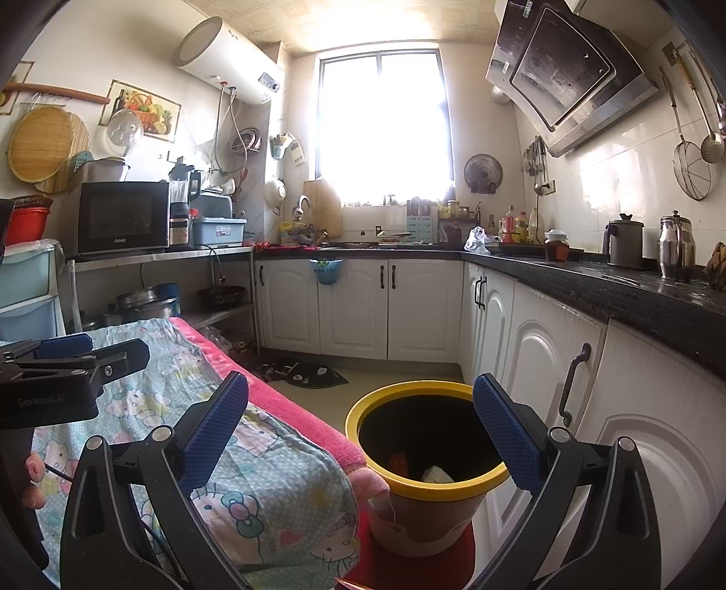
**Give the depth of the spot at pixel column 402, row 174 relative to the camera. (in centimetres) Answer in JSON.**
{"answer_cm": 200.6}

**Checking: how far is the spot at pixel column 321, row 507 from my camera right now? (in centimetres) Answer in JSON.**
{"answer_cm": 20.3}

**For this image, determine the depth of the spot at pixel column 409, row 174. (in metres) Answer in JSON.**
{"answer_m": 1.993}

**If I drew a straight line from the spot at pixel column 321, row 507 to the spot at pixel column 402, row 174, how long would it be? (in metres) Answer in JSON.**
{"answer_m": 2.172}

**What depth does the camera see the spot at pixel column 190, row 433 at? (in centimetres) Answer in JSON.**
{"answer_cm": 6.4}

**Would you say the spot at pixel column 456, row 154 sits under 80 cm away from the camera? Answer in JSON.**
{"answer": false}

